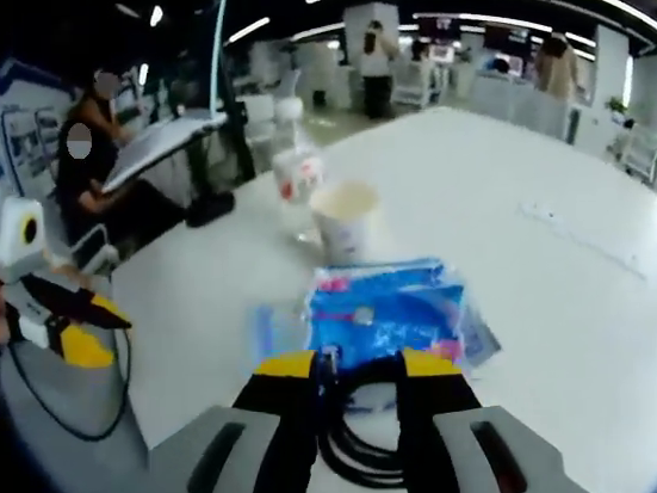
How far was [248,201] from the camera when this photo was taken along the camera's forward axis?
433 mm

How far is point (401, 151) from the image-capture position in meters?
0.507

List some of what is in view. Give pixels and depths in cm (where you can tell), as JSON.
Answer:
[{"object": "blue packet", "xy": [388, 307], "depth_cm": 20.2}, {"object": "bottle", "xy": [298, 171], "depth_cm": 25.7}, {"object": "black cable", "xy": [355, 430]}, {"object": "cup", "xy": [344, 216], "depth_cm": 22.8}]

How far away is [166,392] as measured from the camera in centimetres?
18.8

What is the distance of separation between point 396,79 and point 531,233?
282.9 centimetres

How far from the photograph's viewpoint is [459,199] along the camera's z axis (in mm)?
349

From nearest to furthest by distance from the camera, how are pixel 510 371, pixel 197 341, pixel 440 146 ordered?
pixel 510 371, pixel 197 341, pixel 440 146

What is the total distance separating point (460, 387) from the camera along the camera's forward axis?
76 millimetres

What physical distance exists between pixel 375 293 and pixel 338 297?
0.101 feet

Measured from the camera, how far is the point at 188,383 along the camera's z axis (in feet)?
0.644

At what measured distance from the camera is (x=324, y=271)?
0.248 m

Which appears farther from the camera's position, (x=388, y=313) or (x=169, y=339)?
(x=169, y=339)

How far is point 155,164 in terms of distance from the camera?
0.344 m

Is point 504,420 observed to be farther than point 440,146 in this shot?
No

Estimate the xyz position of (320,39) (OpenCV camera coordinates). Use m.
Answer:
(-0.215, -3.385, 3.157)

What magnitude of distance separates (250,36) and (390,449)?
496.4cm

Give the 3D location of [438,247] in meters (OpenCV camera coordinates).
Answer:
(0.131, 0.002, 0.284)

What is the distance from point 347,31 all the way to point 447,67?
5.476ft
